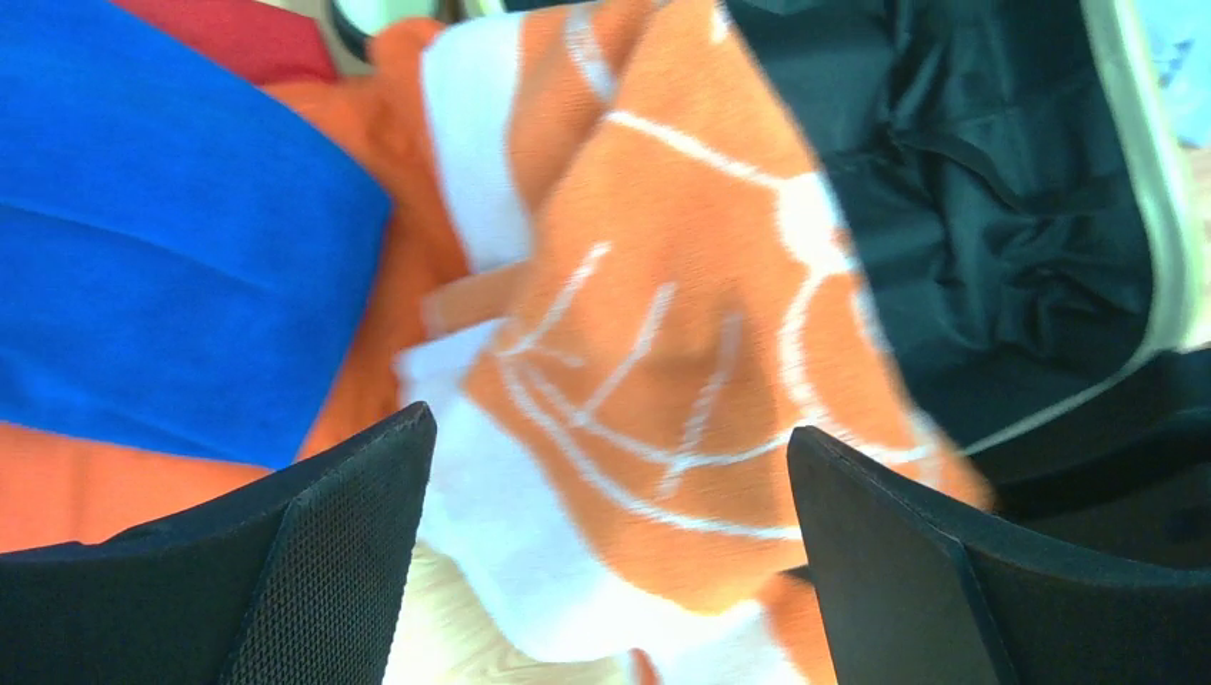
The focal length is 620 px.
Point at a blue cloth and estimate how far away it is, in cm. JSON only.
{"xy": [194, 220], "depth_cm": 24.5}
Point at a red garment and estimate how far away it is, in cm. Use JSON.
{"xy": [263, 42], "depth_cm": 29.6}
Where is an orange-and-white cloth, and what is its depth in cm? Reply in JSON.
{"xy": [657, 327], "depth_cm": 17.9}
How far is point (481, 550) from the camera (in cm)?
21.5
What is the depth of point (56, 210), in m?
0.225
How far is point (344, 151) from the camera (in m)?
0.295
